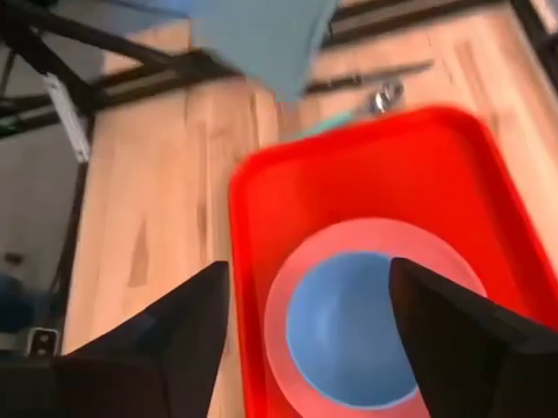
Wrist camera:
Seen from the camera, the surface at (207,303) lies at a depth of 8.1 centimeters.
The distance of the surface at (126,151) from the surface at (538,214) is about 61.2 centimeters.
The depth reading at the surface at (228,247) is 52.8 centimeters.
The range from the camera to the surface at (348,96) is 57.9 centimeters.
